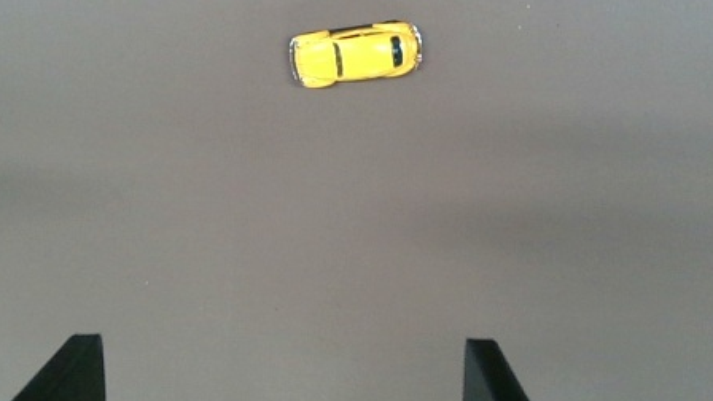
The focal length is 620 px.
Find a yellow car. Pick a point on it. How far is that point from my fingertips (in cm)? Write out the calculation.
Where the fingertips would meet: at (289, 352), depth ≈ 16.4 cm
Yellow car: at (384, 50), depth ≈ 51.3 cm
Forward = object depth − fingertip depth = 51.3 − 16.4 = 34.9 cm
Right of the fingertips ≈ 5.6 cm
Down from the fingertips ≈ -12.5 cm
Distance = √(forward² + right² + down²) = √(34.9² + 5.6² + (-12.5)²) = 37.5 cm
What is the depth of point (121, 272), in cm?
60.1
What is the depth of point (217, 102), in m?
0.561
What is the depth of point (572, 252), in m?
0.588
